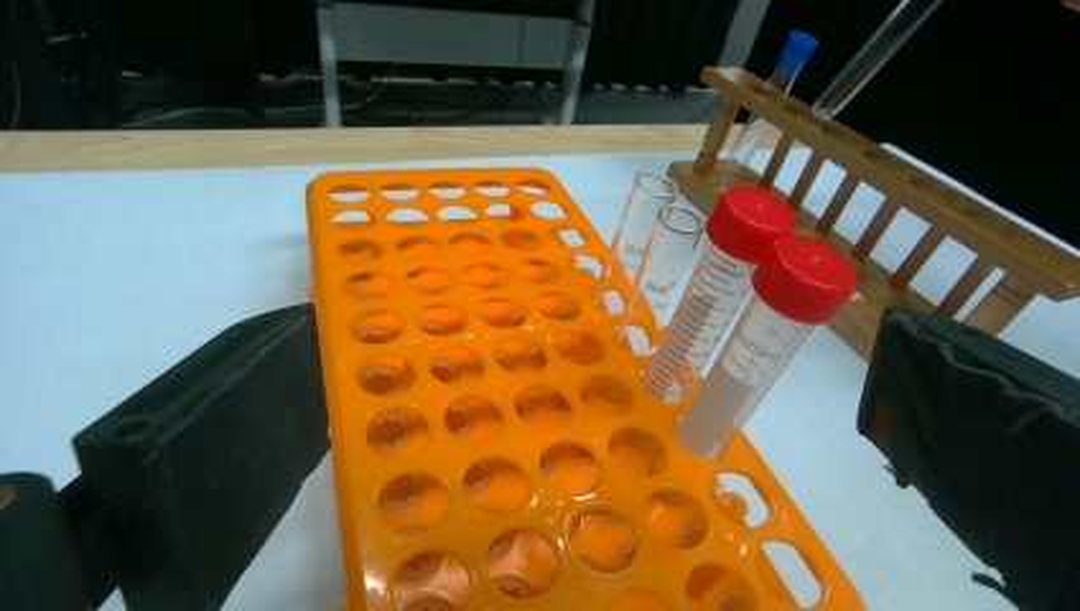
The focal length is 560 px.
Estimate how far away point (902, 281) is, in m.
0.325
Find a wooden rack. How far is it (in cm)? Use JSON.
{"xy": [1037, 263], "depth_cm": 22.7}
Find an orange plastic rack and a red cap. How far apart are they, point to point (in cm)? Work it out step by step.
Orange plastic rack: pixel (525, 500), depth ~ 14.9 cm
Red cap: pixel (803, 276), depth ~ 12.2 cm
Offset across the image ~ 8.5 cm
Depth offset = 14.9 - 12.2 = 2.7 cm
Distance = sqrt(offset across the image**2 + depth offset**2) = sqrt(8.5**2 + 2.7**2) = 8.9 cm
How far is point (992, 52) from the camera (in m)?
0.906
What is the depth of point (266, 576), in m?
0.168
